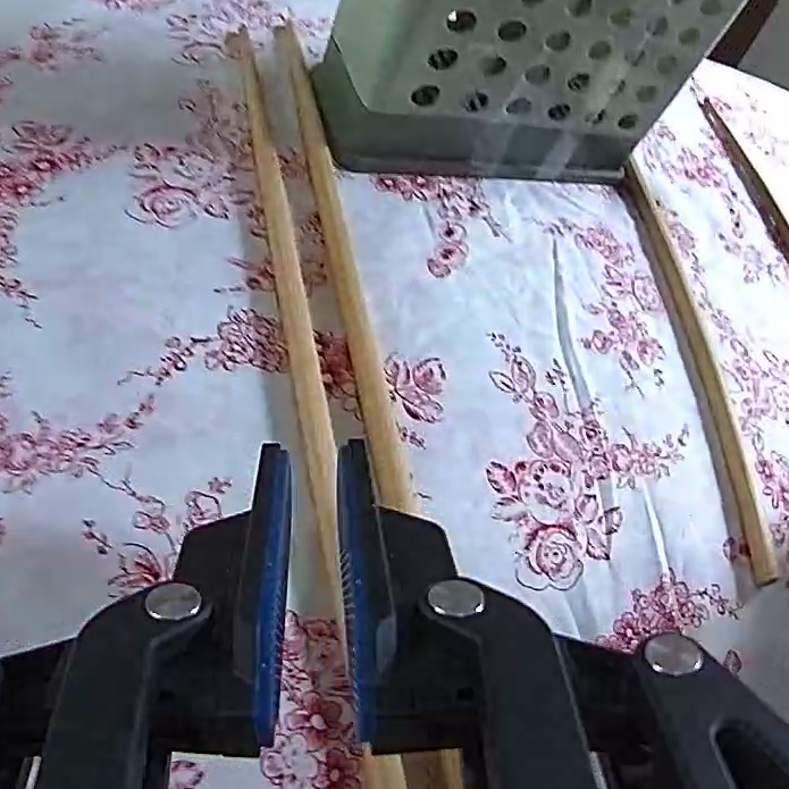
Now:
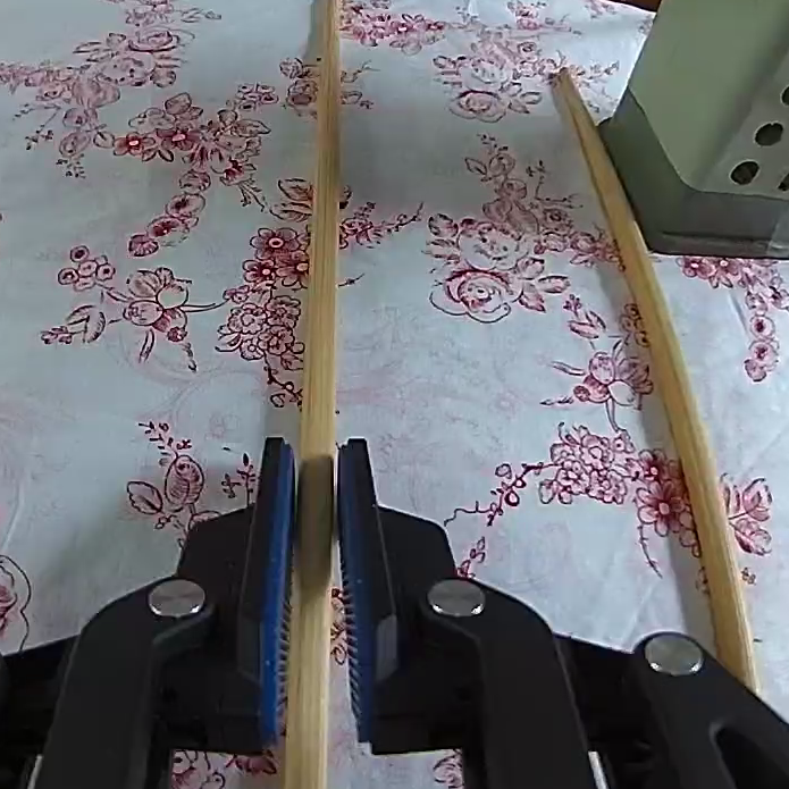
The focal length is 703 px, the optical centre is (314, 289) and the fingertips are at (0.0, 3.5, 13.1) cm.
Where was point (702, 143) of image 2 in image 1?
[378, 70]
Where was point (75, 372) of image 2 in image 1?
out of view
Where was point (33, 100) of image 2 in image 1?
out of view
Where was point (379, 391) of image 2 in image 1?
[75, 281]
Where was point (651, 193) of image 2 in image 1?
[342, 120]
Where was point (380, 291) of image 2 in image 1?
[85, 205]
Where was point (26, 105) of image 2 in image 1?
out of view
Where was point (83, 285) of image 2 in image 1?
out of view
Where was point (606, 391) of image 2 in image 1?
[277, 281]
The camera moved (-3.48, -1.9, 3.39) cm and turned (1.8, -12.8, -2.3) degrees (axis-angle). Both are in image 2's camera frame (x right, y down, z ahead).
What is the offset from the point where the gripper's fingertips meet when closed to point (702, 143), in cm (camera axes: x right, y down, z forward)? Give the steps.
Match in image 1: (378, 70)
Lens distortion: too large to triangulate
Depth by eye: about 16.0 cm
Right of the camera: about 10.1 cm
Down from the camera: about -3.8 cm
From the fingertips = (right, down, depth) - fingertips = (10.1, -3.8, 16.0) - (0.0, 3.5, 13.1) = (10.1, -7.3, 2.9) cm
Between the fingers? no
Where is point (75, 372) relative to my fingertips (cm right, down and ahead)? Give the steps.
Match in image 1: out of view, so can't triangulate
Depth by eye: about 13.7 cm
Right of the camera: about -4.9 cm
Down from the camera: about 1.7 cm
From the fingertips = (right, down, depth) - fingertips = (-4.9, 1.7, 13.7) - (0.0, 3.5, 13.1) = (-4.9, -1.8, 0.6) cm
Between the fingers? maybe
